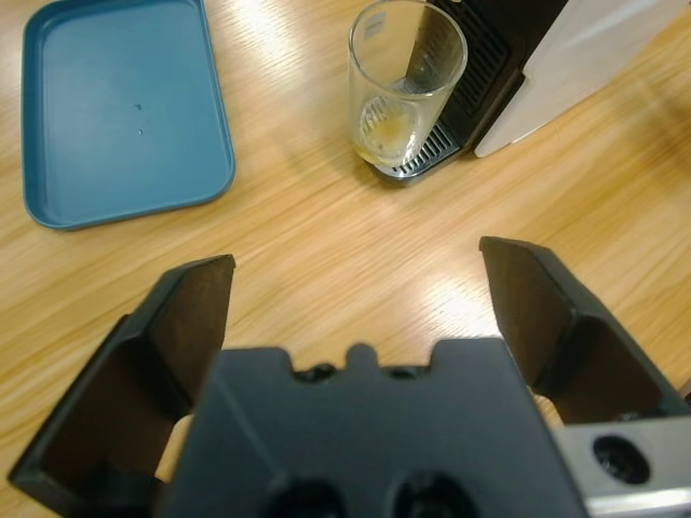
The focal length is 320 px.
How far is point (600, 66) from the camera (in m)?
0.247
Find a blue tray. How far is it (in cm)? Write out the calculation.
Location: (125, 135)
Edges: (23, 114), (224, 114)
Span in pixels = 224 − 23 = 201 px
Real span ≈ 17.1 cm
Depth = focal length × real span / span in pixels = 320 × 17.1 / 201 = 27.2 cm
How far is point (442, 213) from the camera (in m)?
0.285
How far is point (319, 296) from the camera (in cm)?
26.3
